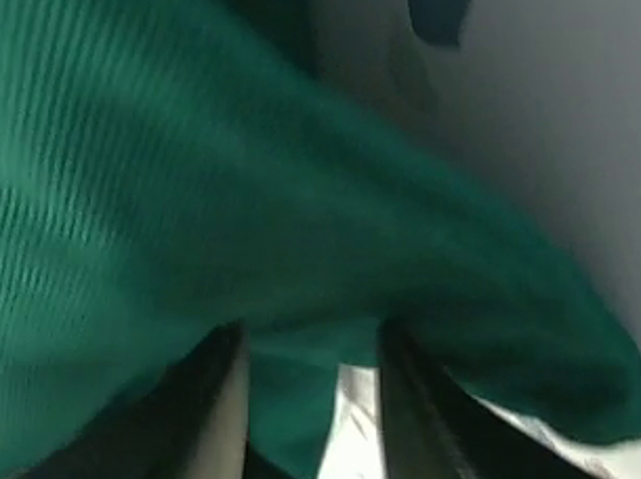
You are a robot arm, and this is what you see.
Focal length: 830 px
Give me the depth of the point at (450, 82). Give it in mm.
approximately 126 millimeters
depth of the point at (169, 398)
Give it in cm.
approximately 10.4 centimeters
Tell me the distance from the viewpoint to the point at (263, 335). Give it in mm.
approximately 148 millimeters
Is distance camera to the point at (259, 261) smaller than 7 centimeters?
no
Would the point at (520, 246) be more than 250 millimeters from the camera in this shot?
no
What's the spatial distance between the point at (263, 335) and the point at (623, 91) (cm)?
approximately 7.6 centimeters
